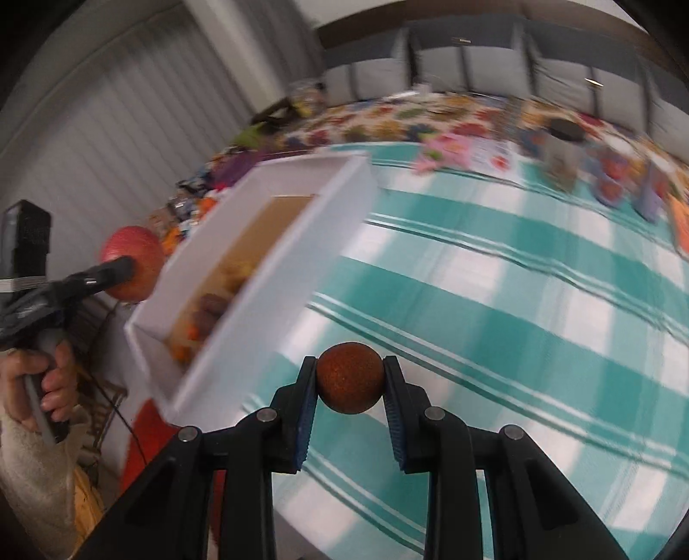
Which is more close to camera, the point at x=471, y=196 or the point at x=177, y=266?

The point at x=471, y=196.

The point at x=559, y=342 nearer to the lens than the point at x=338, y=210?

Yes.

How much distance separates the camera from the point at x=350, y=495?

222 millimetres.

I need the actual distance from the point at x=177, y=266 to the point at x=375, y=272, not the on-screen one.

405 millimetres.

